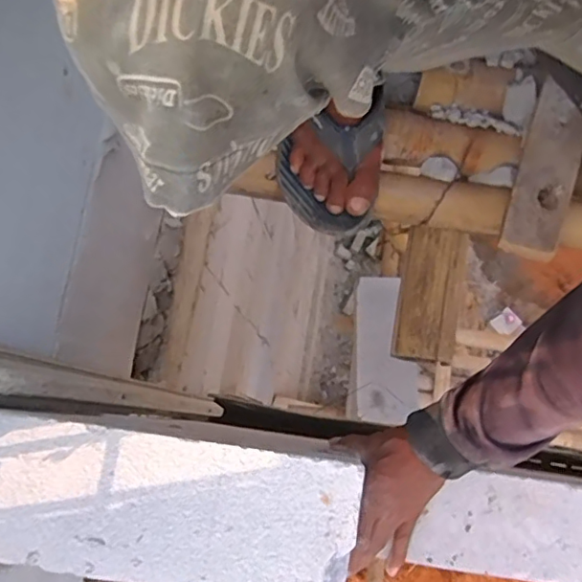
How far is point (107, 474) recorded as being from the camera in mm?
390

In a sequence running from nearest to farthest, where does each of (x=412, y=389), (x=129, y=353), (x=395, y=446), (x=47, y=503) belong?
(x=47, y=503) < (x=395, y=446) < (x=129, y=353) < (x=412, y=389)

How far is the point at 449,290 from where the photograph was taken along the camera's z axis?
64.0 centimetres

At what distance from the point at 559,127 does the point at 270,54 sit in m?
0.484

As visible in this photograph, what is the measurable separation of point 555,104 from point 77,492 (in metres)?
0.568

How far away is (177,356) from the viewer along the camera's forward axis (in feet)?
3.073

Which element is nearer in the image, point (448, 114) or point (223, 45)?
point (223, 45)

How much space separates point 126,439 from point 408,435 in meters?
0.252

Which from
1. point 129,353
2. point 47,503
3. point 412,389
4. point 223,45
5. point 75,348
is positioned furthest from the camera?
point 412,389

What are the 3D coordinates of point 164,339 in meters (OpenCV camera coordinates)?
(-0.182, 0.071, 0.820)

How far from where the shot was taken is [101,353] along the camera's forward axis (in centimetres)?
67.3

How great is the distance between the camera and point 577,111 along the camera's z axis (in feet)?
1.864

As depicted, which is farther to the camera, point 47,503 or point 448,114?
point 448,114

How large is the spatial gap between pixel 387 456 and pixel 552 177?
1.060 ft

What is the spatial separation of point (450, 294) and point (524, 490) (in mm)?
226

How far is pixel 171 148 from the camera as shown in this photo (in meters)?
0.201

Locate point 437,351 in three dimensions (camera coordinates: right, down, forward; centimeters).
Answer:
(16.8, 7.0, 62.5)

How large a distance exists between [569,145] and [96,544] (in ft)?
1.813

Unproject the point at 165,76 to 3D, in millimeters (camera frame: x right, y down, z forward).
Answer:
(-40, -69, 187)

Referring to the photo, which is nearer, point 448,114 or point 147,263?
point 448,114

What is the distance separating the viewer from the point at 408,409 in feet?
5.960

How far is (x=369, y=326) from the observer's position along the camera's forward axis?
6.208ft

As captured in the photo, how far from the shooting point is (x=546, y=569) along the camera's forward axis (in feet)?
1.723
